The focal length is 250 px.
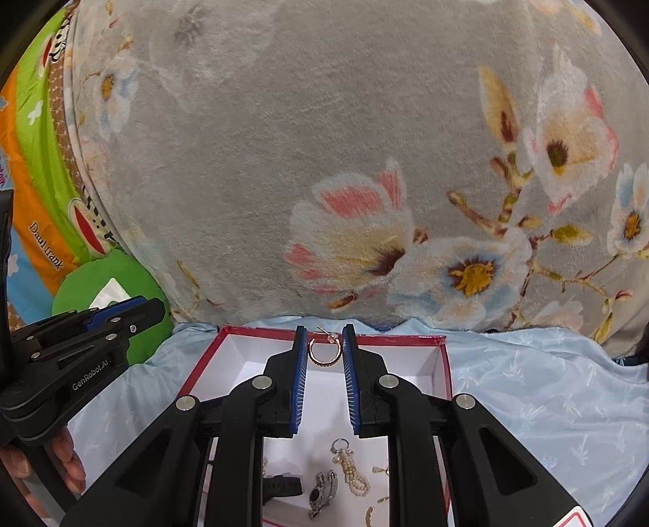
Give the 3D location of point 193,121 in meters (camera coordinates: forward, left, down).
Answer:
(0.244, 0.168, -0.191)

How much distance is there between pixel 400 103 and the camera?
193 mm

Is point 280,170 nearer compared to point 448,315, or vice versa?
point 280,170

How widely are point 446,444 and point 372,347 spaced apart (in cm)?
26.9

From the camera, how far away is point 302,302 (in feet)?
1.371

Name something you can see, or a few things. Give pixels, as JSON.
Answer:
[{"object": "matching gold hoop", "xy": [323, 352]}, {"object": "silver watch", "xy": [323, 493]}, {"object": "orange cartoon fabric", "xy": [45, 243]}, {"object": "pale blue sheet", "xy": [548, 397]}]

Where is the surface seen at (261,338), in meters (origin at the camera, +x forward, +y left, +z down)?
(0.367, 0.099, 0.101)

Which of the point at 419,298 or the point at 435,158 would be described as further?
the point at 419,298

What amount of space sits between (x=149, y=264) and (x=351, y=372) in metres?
0.574

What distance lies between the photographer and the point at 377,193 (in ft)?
0.860

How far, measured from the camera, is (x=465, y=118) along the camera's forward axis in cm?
18.5

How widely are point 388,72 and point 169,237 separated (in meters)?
0.416

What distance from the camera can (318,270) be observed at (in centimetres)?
35.7

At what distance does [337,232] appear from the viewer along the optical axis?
12.08 inches

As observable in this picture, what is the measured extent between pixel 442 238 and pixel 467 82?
186mm

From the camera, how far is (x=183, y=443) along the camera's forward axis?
4.4 centimetres

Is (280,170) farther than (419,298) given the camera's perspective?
No

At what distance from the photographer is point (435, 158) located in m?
0.221
